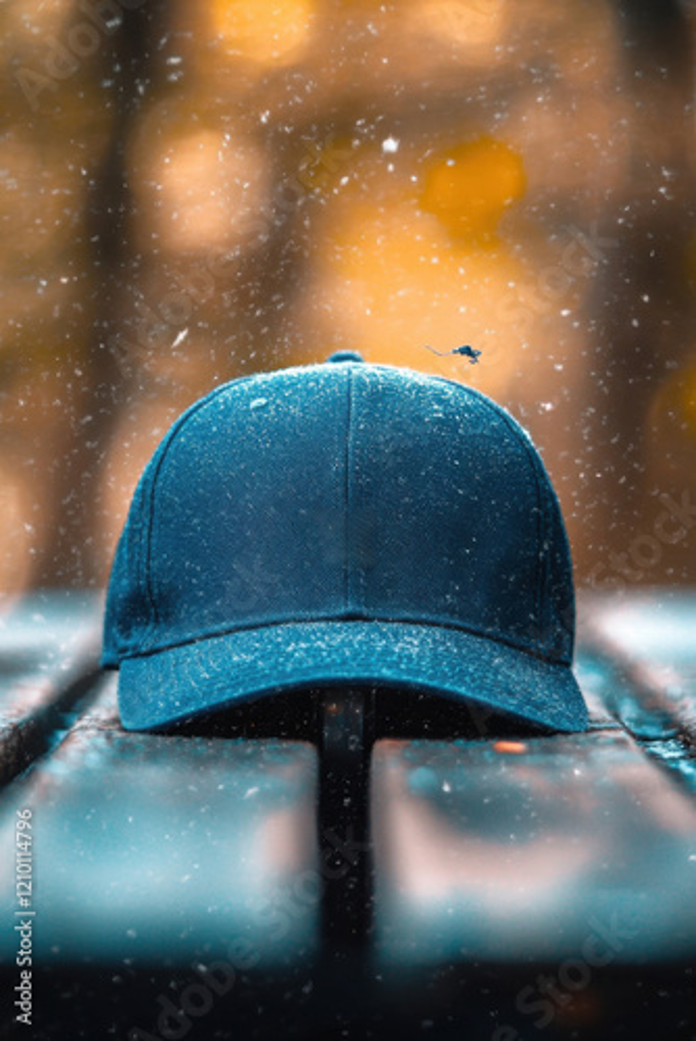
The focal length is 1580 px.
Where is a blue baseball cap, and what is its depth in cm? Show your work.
Position in the image: (344, 552)
Endpoints: (115, 556), (565, 548)
Apparent span = √((565 - 115)² + (556 - 548)²) = 450 px
Real span ≈ 18.0 cm
Depth = focal length × real span / apparent span = 1580 × 18.0 / 450 = 63.2 cm
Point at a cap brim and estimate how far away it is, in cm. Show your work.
Position in the image: (349, 663)
Endpoints: (123, 671), (574, 679)
Apparent span = √((574 - 123)² + (679 - 671)²) = 451 px
Real span ≈ 16.5 cm
Depth = focal length × real span / apparent span = 1580 × 16.5 / 451 = 57.8 cm
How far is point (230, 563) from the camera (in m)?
0.620
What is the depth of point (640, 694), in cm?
90.8
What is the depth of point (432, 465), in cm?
64.9
